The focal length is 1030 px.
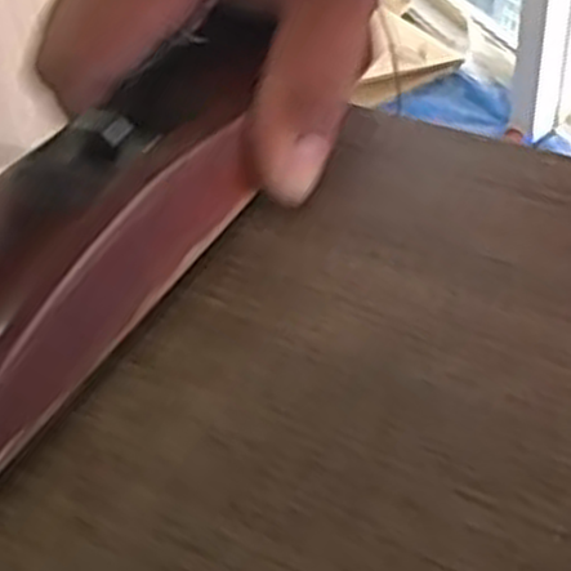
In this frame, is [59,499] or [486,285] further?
[486,285]

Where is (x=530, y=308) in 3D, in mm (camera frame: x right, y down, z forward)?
(59, 5, 257)

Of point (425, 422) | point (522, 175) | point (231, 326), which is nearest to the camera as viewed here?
point (425, 422)

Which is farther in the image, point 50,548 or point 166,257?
point 166,257

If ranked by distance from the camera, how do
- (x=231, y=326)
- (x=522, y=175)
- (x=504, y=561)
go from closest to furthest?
1. (x=504, y=561)
2. (x=231, y=326)
3. (x=522, y=175)

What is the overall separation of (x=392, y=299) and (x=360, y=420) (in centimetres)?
3.8

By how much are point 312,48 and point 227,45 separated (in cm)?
3.0

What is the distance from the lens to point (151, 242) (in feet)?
0.822

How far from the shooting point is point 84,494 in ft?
0.741

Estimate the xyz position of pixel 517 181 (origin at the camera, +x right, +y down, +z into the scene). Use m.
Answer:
(0.064, -0.029, 0.288)

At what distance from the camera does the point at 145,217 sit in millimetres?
247

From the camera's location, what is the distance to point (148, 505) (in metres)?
0.224

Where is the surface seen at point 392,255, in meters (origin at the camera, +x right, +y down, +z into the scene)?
(0.028, -0.008, 0.274)

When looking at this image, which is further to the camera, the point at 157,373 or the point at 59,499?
the point at 157,373

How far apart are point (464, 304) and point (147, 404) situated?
0.082 metres

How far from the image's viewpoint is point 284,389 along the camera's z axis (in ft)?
0.806

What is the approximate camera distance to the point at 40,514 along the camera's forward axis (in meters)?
0.223

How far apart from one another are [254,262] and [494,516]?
93mm

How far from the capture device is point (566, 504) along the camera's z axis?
0.219m

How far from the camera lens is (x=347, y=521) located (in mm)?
219

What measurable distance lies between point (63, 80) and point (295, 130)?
65 mm

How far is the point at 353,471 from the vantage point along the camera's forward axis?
228mm

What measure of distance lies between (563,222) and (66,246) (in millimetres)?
131
